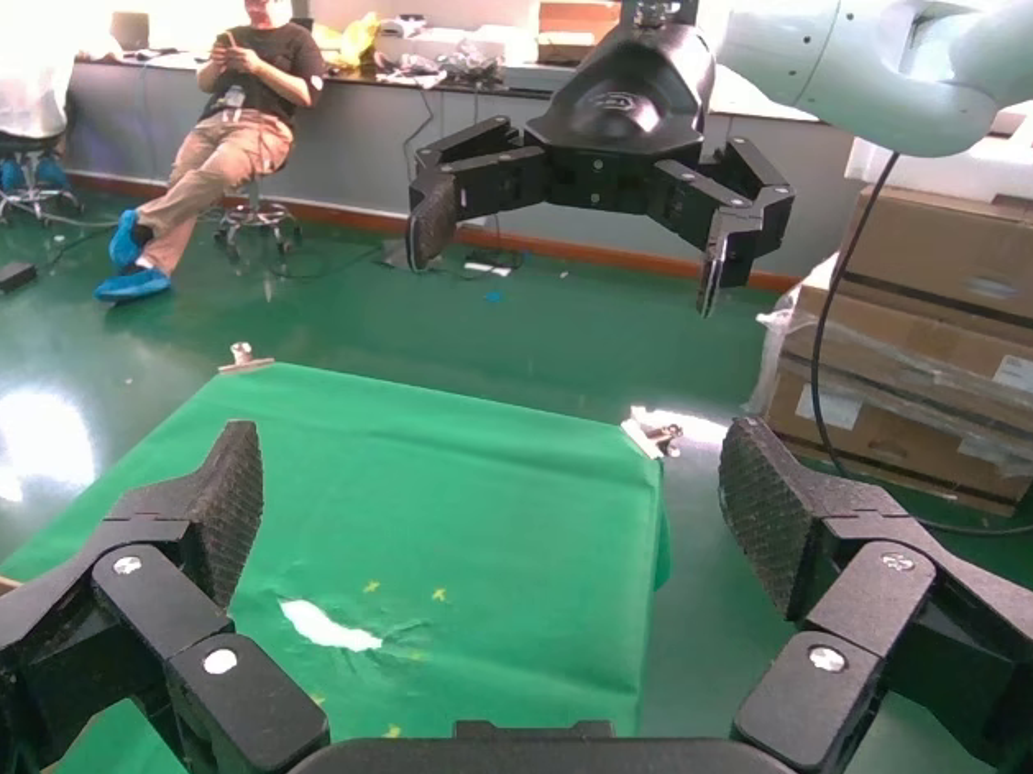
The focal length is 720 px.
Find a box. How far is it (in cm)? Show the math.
Pixel: (1019, 271)
Endpoints: (990, 333), (1020, 205)
Size in the image = √((1020 − 990)² + (333 − 205)²) = 131 px
Actual size ≈ 29.2 cm
Distance from the camera = focal length × actual size ÷ size in the image = 720 × 29.2 ÷ 131 = 160.5 cm
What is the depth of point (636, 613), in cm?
64.2
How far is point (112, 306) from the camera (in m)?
2.863
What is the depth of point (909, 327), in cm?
174.6
